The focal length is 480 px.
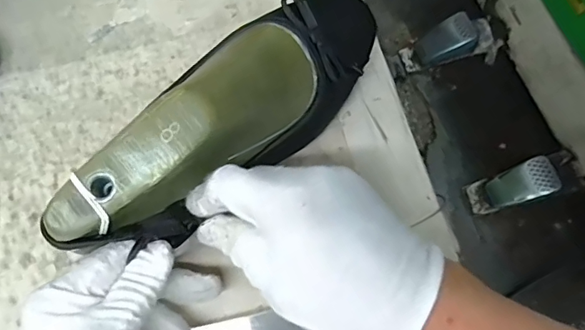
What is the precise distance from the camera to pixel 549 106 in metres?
1.183

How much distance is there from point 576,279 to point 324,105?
1.089 meters

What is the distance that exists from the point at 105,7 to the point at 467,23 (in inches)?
41.21

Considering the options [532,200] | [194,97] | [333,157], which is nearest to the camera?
[194,97]

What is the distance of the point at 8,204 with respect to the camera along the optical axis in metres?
0.328

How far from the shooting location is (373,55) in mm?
375

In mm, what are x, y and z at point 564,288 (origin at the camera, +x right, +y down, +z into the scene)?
(623, 283, 1184)

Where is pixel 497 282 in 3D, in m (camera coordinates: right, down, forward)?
(0.489, 0.280, 1.217)

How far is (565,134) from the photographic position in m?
1.159

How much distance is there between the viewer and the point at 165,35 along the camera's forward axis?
0.378 metres

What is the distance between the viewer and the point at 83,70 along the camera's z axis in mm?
365

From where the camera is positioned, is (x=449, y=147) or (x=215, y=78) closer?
(x=215, y=78)

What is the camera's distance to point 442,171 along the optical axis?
125.5cm

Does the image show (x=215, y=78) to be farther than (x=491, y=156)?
No

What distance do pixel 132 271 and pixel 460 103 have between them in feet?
3.906

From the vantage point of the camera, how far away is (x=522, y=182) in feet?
3.824

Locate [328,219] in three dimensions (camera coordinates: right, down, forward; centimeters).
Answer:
(1.6, 2.4, 21.9)

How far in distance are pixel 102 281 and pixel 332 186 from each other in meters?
0.134

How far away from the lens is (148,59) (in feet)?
1.216

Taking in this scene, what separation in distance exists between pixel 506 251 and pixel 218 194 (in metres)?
1.131

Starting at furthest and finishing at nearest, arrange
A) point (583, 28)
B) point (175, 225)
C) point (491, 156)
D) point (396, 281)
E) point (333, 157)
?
point (491, 156), point (583, 28), point (333, 157), point (175, 225), point (396, 281)

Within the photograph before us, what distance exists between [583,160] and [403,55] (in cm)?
49.5

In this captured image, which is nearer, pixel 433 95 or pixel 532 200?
pixel 532 200
